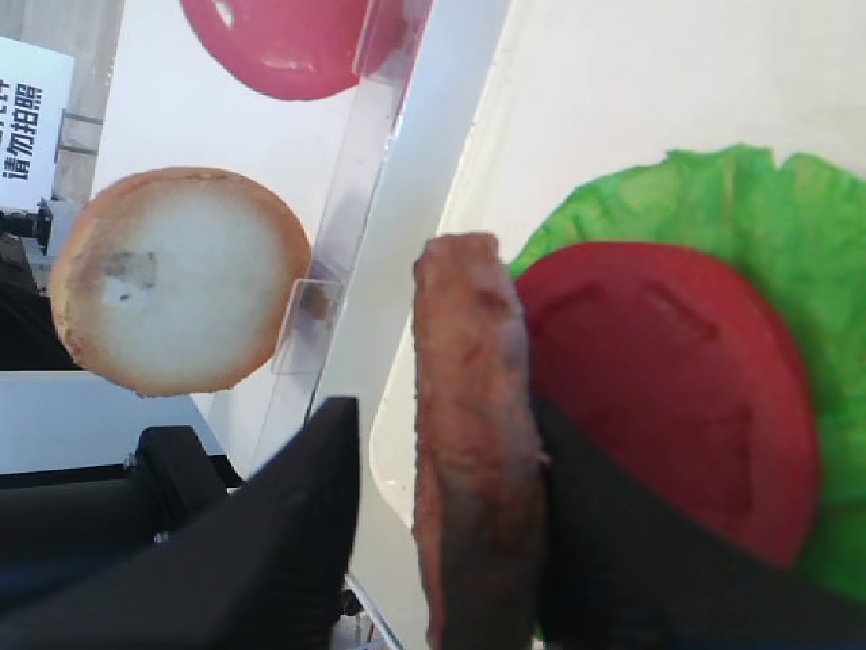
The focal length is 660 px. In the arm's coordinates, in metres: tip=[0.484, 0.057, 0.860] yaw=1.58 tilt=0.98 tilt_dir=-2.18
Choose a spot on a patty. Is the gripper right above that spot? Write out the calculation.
Patty: pixel (474, 448)
Spot straight below the gripper: (646, 428)
Offset right in the picture ≈ 0.027 m (measured in the arm's xy plane; from this camera angle, the point appears left of the landing spot)
Offset up in the picture ≈ 0.001 m
Picture right, in the arm's axes = (cos(yaw), sin(yaw)) = (cos(1.58), sin(1.58)) = (-0.009, 1.000)
Picture up, in the arm's axes = (-sin(yaw), cos(yaw)) = (-1.000, -0.009)
Move = offset right × picture right + offset up × picture up = 0.027 × (-0.009, 1.000) + 0.001 × (-1.000, -0.009) = (-0.001, 0.027) m
Target = tip + move = (0.484, 0.057) + (-0.001, 0.027) = (0.483, 0.084) m
Length of the move = √((-0.001)² + 0.027²) = 0.027 m
Lined up (within 0.02 m)? 0.027 ≥ 0.02, so no
